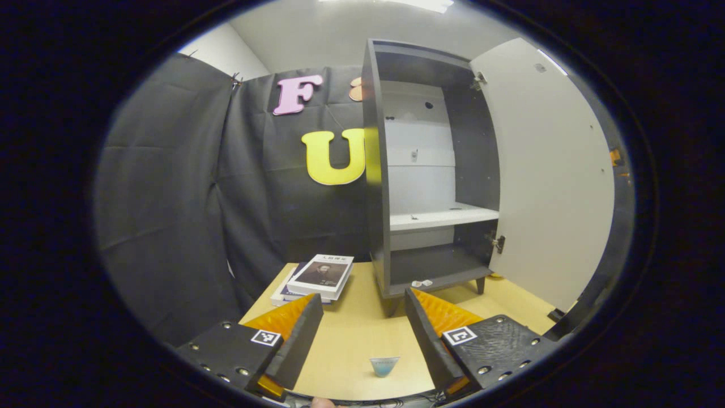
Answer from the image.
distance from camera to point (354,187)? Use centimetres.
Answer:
It's about 91.2 centimetres away.
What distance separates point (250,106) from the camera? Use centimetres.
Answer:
It's about 82.6 centimetres away.
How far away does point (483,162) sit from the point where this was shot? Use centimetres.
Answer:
I'd estimate 52.1 centimetres.
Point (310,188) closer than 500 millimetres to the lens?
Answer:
no
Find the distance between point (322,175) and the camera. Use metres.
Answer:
Its depth is about 0.893 metres.
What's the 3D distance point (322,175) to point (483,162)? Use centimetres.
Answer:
Approximately 73.8 centimetres.
